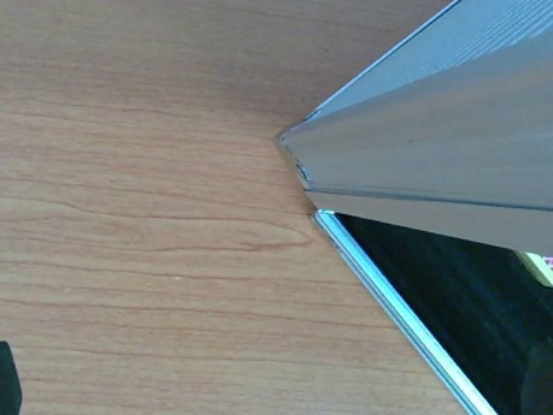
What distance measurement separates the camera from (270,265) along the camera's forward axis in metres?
0.244

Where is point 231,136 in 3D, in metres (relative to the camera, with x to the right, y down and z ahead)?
(-0.020, -0.032, 0.249)

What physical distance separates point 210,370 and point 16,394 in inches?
5.76

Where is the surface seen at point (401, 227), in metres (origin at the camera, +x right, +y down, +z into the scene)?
(0.052, 0.008, 0.234)

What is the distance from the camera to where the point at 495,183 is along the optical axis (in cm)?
9.2

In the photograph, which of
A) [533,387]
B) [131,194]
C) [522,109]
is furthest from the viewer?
[131,194]

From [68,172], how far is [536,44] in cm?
21.4

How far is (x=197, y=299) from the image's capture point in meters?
0.241

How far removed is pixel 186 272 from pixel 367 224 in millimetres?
81

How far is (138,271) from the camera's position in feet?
0.788

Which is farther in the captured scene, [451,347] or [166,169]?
[166,169]

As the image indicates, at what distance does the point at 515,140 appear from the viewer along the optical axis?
0.263ft

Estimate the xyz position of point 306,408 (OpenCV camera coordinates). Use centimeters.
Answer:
(1.3, 8.5, 23.9)

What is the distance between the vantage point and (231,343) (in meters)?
0.240

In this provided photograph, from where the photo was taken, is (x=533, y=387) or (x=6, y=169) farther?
(x=6, y=169)

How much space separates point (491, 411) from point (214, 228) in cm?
13.2

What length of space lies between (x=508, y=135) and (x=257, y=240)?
17.1 centimetres

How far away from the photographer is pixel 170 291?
0.240 metres

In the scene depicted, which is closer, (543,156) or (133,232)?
(543,156)

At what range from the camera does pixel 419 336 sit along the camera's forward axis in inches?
8.65

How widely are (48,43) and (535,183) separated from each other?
0.230m

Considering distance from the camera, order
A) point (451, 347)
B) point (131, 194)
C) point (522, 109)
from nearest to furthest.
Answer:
point (522, 109) < point (451, 347) < point (131, 194)

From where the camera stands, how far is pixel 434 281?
23.4cm
